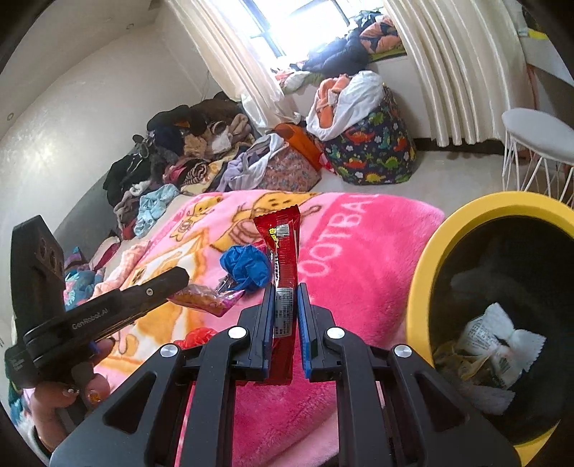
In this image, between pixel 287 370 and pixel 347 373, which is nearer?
pixel 347 373

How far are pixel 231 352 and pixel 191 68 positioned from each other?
2.803m

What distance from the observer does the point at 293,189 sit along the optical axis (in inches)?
55.53

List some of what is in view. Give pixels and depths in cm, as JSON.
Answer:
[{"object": "long red snack wrapper", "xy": [281, 245], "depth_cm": 12.3}, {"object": "yellow-rimmed trash bin", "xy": [423, 269], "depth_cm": 15.8}]

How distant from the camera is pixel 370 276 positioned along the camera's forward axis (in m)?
0.215

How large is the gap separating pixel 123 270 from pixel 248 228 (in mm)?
616

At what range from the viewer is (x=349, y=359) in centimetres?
6.2

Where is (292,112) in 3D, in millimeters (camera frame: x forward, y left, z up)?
(1581, -56, 992)

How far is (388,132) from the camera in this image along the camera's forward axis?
895mm

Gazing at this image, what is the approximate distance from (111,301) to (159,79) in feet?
9.140

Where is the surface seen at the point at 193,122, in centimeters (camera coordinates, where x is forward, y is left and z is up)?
(137.8, 68.2, 83.6)

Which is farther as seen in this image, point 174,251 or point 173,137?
point 173,137

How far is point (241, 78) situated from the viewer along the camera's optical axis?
4.446 feet

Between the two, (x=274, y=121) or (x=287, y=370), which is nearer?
(x=287, y=370)

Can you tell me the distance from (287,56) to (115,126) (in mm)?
1886

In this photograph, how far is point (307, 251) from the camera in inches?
11.55

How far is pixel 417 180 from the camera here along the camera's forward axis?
100.6 cm

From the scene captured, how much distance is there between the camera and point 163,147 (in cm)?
141.2
